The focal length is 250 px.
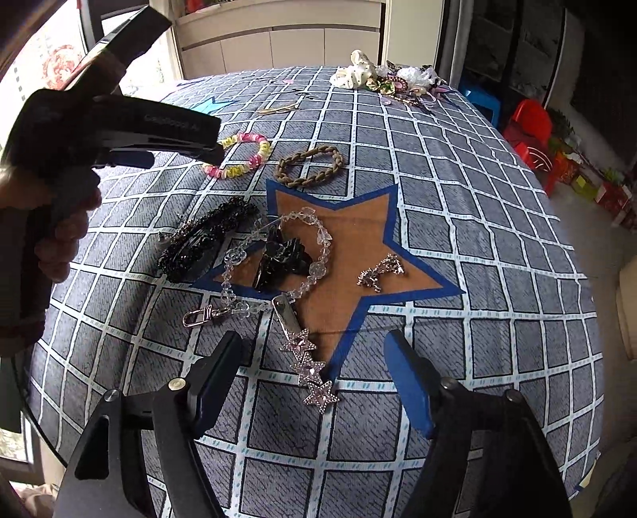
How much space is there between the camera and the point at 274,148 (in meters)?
0.21

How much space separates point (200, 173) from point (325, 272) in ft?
0.50

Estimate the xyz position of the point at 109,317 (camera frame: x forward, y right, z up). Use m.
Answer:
(0.127, -0.143, -0.032)

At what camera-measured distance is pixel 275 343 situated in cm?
12.2

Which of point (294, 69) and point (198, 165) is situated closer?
point (198, 165)

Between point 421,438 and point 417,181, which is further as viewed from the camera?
point 417,181

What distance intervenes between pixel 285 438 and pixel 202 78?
0.74 meters

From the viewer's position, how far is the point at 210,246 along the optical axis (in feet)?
0.48

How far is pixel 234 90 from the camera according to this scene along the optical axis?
0.34m

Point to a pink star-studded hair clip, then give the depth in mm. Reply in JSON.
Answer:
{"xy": [307, 351], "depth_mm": 113}

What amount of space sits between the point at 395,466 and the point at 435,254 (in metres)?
0.13

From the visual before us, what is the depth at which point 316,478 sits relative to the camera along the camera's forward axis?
3.40 inches

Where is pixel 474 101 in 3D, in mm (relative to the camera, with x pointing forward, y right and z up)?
(881, 899, 945)

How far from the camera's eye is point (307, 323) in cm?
12.7

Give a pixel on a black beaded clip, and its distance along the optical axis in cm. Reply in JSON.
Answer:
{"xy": [207, 239], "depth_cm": 14.7}

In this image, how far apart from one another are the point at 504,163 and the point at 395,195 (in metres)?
0.21

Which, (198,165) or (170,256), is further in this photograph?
(198,165)

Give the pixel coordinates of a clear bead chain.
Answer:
(318, 270)

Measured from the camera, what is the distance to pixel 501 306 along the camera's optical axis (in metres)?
0.12

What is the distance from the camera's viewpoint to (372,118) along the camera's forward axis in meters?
0.25
